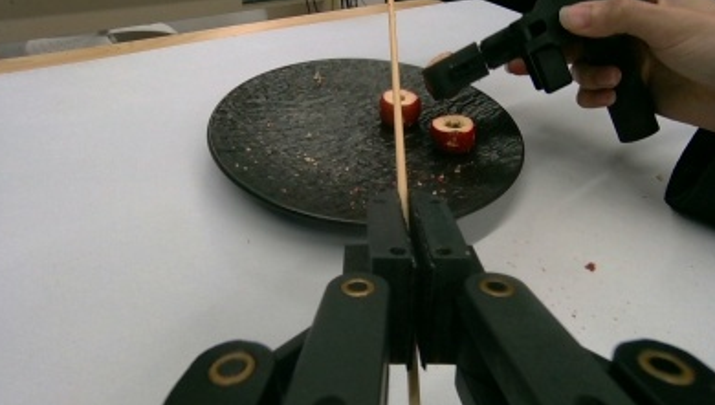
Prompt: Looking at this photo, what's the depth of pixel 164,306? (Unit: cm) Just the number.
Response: 18.1

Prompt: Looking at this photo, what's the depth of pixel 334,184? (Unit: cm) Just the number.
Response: 23.5

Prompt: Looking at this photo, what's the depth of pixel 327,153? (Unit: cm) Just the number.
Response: 26.3

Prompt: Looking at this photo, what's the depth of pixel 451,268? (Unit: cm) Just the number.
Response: 7.6

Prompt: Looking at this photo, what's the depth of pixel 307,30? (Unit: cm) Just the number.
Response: 46.4

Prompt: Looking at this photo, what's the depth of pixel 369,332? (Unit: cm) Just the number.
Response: 6.0

